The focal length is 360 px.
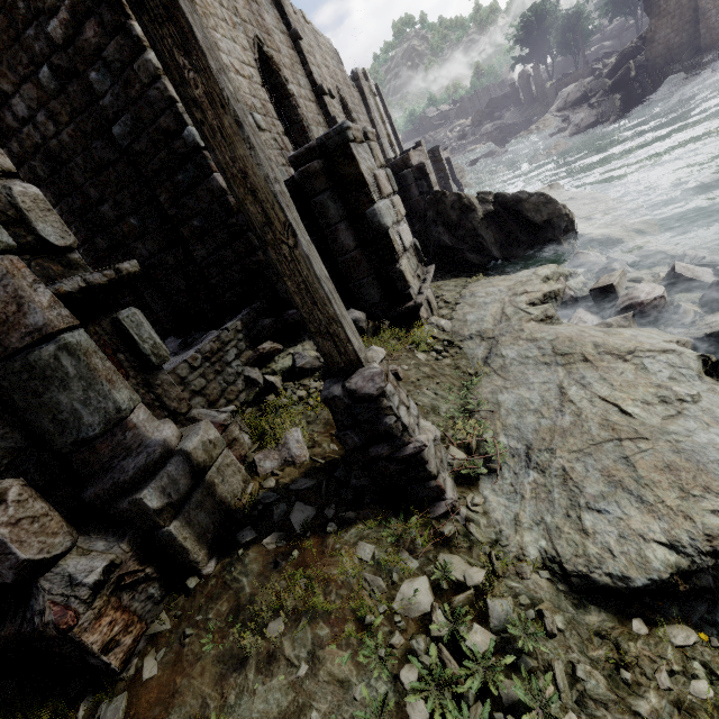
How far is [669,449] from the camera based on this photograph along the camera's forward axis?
9.48 feet

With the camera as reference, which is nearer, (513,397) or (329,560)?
(329,560)

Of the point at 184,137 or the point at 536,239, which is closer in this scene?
the point at 184,137

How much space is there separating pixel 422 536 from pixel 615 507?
4.82 ft

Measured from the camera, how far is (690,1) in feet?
88.3

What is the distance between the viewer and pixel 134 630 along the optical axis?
2.44m

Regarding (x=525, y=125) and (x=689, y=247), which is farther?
(x=525, y=125)

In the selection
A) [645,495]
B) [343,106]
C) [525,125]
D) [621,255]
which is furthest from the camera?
[525,125]

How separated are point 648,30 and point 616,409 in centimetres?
4412

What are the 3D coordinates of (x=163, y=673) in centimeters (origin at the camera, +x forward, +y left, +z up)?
(229, 125, -200)

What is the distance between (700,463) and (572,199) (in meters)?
12.4

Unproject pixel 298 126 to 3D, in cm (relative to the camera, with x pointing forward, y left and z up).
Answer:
(1161, 198, 753)

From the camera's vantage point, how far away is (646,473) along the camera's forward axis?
2.80 metres

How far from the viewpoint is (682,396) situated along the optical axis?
3330 millimetres

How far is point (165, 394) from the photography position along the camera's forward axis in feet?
12.0

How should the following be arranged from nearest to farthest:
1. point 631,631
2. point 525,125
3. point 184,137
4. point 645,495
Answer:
point 631,631, point 645,495, point 184,137, point 525,125

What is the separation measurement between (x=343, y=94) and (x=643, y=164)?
14.7 meters

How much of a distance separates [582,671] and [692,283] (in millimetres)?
6422

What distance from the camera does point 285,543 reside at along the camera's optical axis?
2.92 m

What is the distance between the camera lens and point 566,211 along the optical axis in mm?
9023

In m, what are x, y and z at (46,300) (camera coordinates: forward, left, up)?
(2.58, 2.25, 0.42)

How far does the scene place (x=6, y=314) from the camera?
235 centimetres

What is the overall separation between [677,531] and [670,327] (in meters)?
4.46
